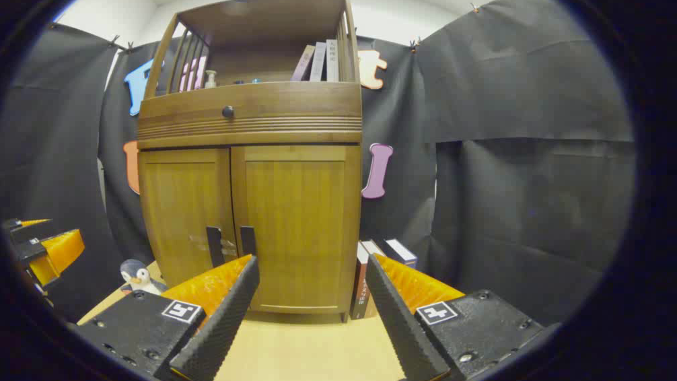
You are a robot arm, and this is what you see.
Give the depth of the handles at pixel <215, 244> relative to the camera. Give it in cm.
Somewhere near 40.5 cm.
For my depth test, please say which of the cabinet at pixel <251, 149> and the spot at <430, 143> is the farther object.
I think the spot at <430, 143>.
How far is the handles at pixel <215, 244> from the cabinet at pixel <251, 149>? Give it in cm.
Around 25.3 cm, point to point.
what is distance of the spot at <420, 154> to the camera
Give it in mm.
Looks like 1122 mm.
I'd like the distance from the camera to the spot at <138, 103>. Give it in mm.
Estimated at 576 mm.
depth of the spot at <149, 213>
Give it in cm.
The depth is 38.8 cm.
